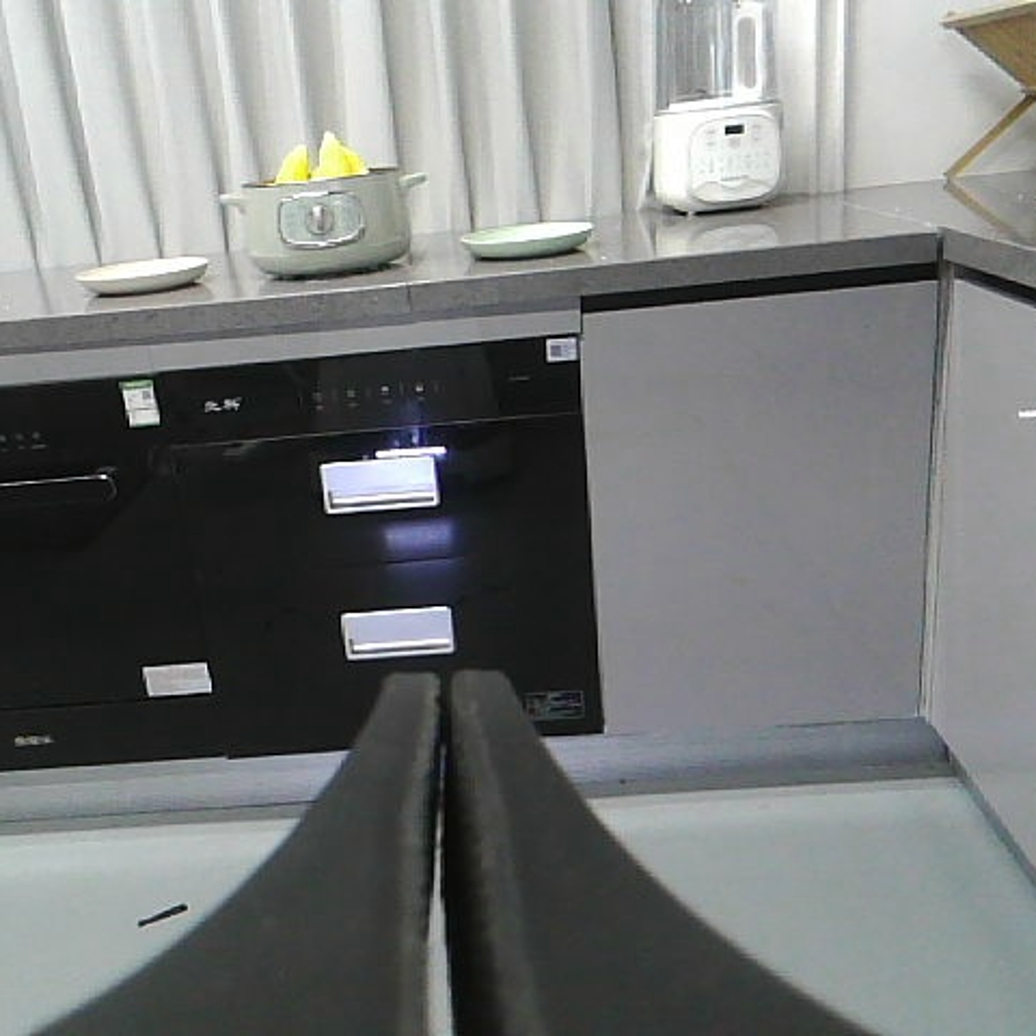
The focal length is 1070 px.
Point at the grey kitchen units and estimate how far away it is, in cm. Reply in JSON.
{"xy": [750, 497], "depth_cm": 149.5}
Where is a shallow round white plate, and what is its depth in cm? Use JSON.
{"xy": [141, 273], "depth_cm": 161.8}
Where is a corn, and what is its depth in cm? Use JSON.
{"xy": [329, 162], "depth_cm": 158.2}
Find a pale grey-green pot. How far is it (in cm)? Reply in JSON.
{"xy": [322, 223], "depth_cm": 147.6}
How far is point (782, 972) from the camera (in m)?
1.29
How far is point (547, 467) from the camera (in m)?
1.50
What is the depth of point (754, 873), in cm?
146.0
